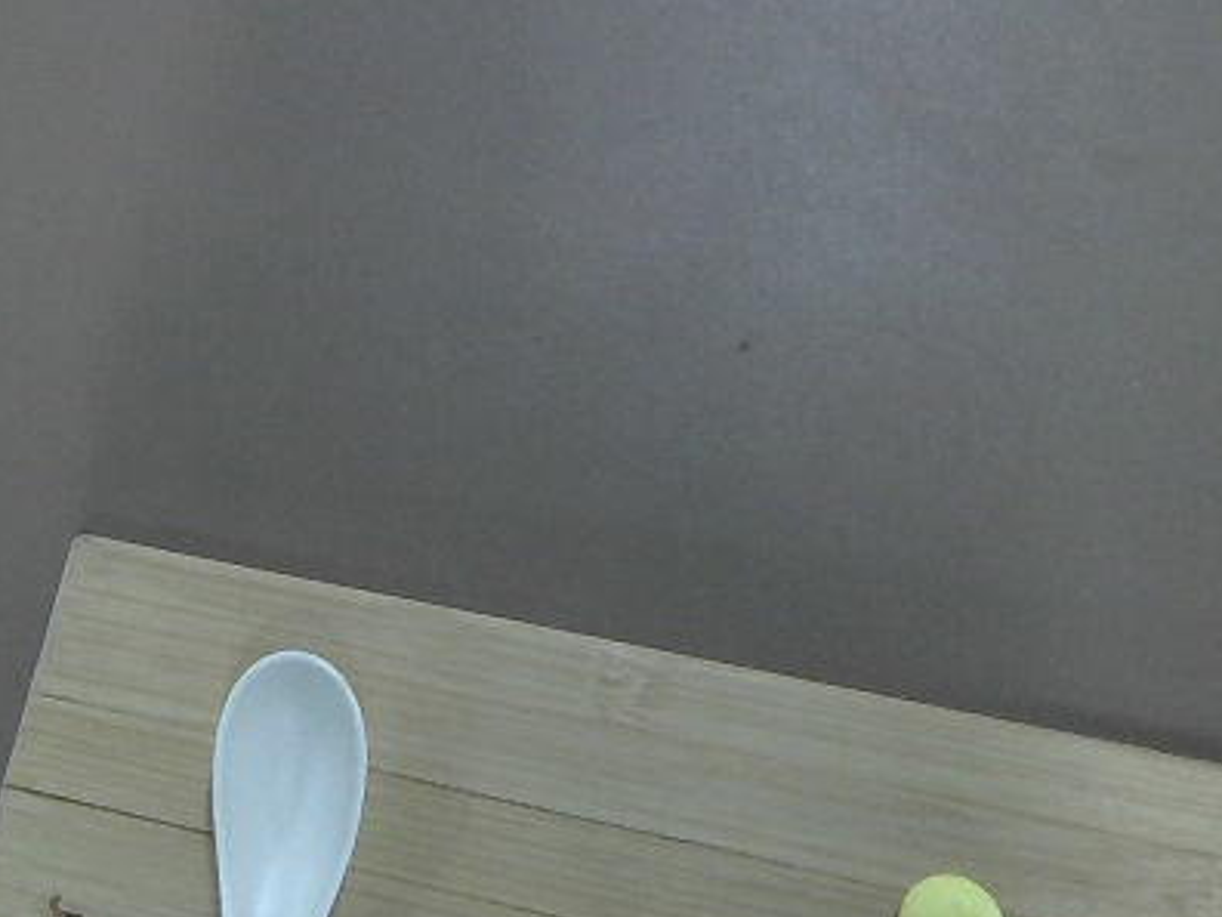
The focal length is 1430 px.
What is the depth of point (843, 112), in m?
0.400
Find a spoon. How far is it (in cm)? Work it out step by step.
Position in the image: (294, 730)
Opposite edges: (221, 876), (341, 878)
Apparent size = √((341 − 221)² + (878 − 876)²) = 120 px
True size ≈ 2.8 cm
Depth = focal length × true size / apparent size = 1430 × 2.8 / 120 = 33.4 cm
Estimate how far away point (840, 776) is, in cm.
33.1
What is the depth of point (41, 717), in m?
0.352
